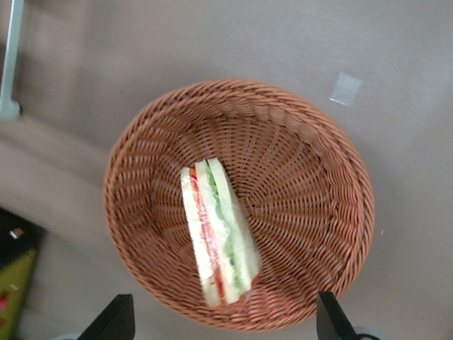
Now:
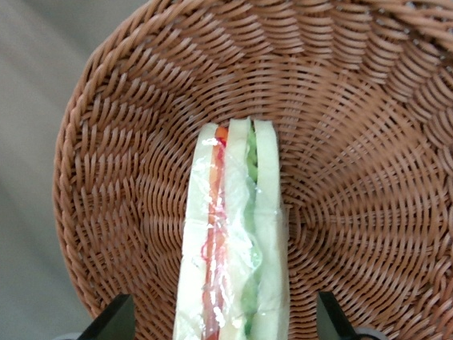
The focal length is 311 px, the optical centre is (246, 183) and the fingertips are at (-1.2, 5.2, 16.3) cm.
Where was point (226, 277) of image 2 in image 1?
[216, 243]
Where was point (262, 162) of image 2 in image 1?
[217, 181]
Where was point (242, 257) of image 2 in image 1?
[220, 231]
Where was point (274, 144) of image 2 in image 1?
[222, 170]
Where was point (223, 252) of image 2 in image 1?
[211, 233]
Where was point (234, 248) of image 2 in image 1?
[215, 229]
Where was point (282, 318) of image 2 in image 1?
[247, 253]
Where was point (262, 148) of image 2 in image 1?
[215, 174]
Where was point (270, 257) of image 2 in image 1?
[233, 227]
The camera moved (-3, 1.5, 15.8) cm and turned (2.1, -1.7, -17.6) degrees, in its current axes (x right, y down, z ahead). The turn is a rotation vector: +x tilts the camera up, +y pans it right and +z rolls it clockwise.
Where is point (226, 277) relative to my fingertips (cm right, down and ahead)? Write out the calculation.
In image 1: (216, 243)
Lens distortion: small
With the camera's turn undone = (216, 243) rotated by (-2.1, 1.7, 17.6) degrees = (206, 244)
Parallax in y = 244 - 277 = -33 px
Pixels from centre = 244 - 183 = 61 px
Depth = (focal length * move down - pixels from centre * move ahead) / parallax = (311 * 1.5 - 61 * 15.8) / (-33) = (466.5 - 963.8) / (-33) = -497.3 / (-33) = 15.1 cm
Right of the camera = (x - centre x) * depth / focal length = (226 - 246) * 15.1 / 311 = -1.0 cm
Down from the camera = (y - centre y) * depth / focal length = (277 - 183) * 15.1 / 311 = 4.6 cm
From the fingertips = (right, down, depth) - fingertips = (-1.0, 4.6, 15.1) - (-1.2, 5.2, 16.3) = (0.2, -0.6, -1.2) cm
If I closed now, would that point be between the fingertips? yes
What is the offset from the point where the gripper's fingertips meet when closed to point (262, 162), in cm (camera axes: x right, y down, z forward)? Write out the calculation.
In image 1: (217, 181)
Lens distortion: small
With the camera's turn undone = (217, 181) rotated by (-2.1, 1.7, 17.6) degrees = (226, 185)
Parallax in x = 226 - 262 = -36 px
Pixels from centre = 226 - 246 = -20 px
Depth = (focal length * move right - pixels from centre * move ahead) / parallax = (311 * (-3) - (-20) * 15.8) / (-36) = (-933 - (-316)) / (-36) = -617 / (-36) = 17.1 cm
Right of the camera = (x - centre x) * depth / focal length = (262 - 246) * 17.1 / 311 = 0.9 cm
Down from the camera = (y - centre y) * depth / focal length = (162 - 183) * 17.1 / 311 = -1.2 cm
From the fingertips = (right, down, depth) - fingertips = (0.9, -1.2, 17.1) - (-1.2, 5.2, 16.3) = (2.1, -6.4, 0.8) cm
If I closed now, would that point be between the fingertips? no
